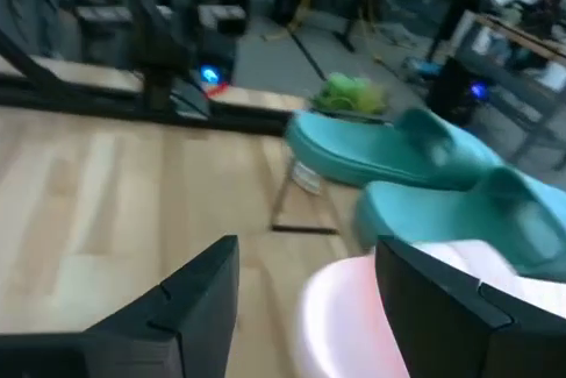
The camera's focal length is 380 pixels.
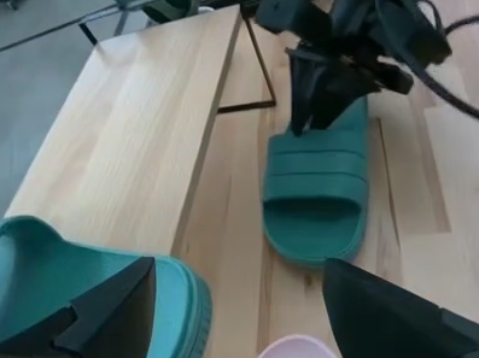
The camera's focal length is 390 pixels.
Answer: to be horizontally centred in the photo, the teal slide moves left.
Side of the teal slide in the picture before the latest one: right.
